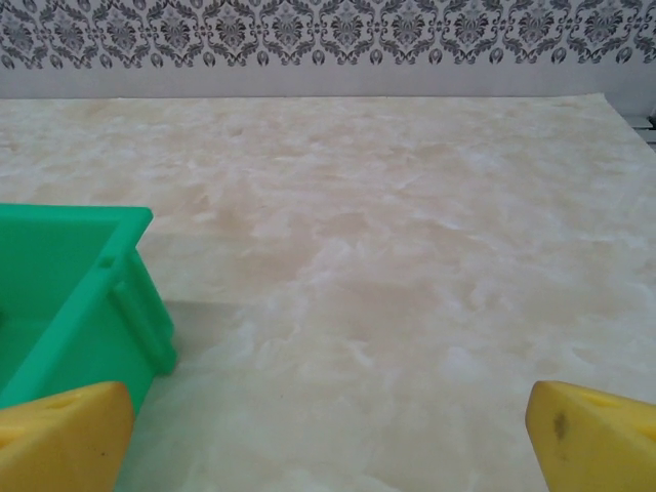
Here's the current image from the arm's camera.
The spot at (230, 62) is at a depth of 42.9 centimetres.
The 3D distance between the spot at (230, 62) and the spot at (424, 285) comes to 33.4 centimetres.
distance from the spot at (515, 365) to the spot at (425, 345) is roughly 4.4 centimetres
